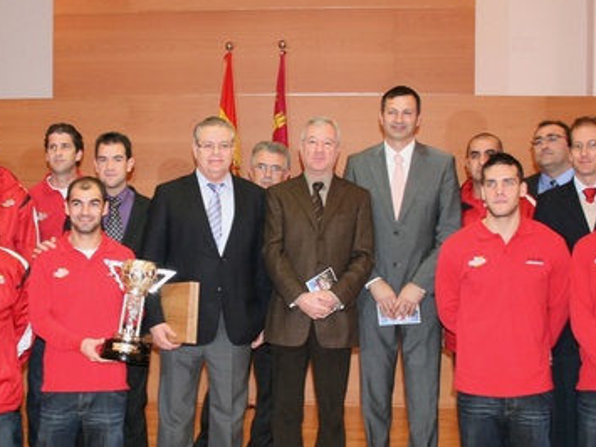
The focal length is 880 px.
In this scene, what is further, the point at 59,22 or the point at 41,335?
the point at 59,22

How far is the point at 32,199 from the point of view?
402cm

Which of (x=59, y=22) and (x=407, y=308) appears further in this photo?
(x=59, y=22)

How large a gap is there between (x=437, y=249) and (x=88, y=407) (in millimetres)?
1593

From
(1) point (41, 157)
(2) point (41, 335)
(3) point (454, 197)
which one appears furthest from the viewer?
(1) point (41, 157)

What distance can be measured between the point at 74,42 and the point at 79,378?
410cm

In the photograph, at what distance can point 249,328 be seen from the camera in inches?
144

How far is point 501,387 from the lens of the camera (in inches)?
128

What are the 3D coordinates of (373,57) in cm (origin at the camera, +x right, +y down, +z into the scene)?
(55, -122, 662)

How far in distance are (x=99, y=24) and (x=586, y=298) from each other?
4.68 m

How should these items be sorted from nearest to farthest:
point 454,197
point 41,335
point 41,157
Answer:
point 41,335 → point 454,197 → point 41,157

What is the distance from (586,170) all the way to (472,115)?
2.52 m

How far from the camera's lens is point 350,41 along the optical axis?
665 centimetres

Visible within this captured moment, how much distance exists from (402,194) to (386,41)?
3.04 m

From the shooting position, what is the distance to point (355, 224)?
3683mm

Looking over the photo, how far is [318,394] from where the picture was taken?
12.0ft

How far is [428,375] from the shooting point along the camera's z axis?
3774 millimetres

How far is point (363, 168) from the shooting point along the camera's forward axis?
391cm

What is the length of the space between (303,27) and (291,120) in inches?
28.3

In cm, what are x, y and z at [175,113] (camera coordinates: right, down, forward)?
(-90, -81, 645)

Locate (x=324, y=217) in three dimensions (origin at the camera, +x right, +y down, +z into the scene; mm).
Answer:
(108, -23, 3663)

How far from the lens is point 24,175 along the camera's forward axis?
6.40 metres
